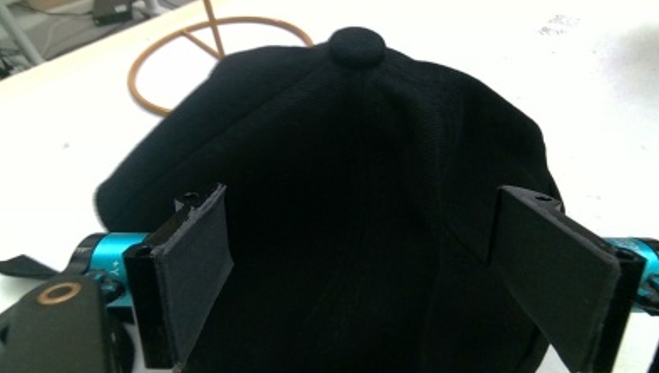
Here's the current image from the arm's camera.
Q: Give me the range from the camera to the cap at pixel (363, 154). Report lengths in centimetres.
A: 10.5 cm.
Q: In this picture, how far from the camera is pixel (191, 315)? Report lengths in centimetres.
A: 7.4 cm.
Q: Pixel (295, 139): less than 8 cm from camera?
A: No.
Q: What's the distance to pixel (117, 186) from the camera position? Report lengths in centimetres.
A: 11.5 cm.
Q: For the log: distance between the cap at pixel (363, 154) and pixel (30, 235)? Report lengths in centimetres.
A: 20.8 cm.
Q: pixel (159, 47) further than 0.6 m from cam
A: No.
